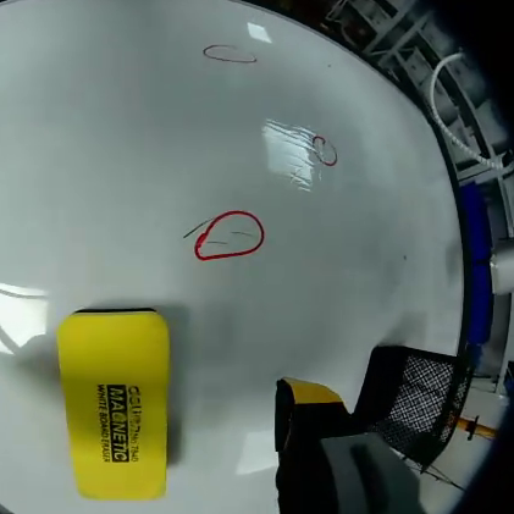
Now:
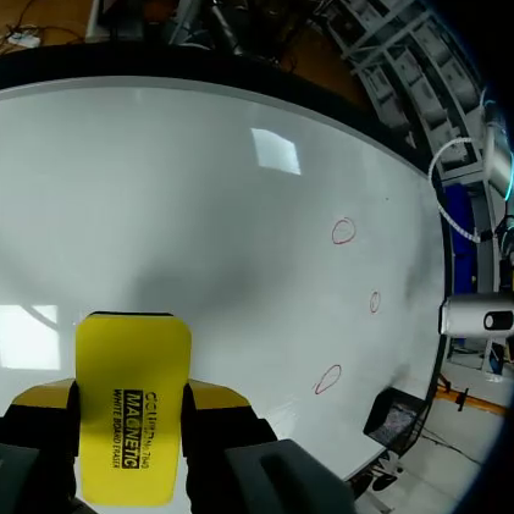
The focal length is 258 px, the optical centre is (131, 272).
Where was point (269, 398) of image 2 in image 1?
[69, 221]
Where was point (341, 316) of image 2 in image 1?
[235, 131]
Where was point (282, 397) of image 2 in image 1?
[101, 229]
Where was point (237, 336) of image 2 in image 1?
[25, 122]
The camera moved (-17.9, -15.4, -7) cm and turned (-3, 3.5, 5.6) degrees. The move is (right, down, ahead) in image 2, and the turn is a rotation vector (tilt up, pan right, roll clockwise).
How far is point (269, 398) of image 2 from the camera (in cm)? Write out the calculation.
Match in image 1: (69, 221)
Lens distortion: too large to triangulate
Depth ≈ 20.3 cm
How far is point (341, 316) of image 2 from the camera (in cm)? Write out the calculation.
Match in image 1: (235, 131)
Lens distortion: too large to triangulate
Depth ≈ 20.9 cm
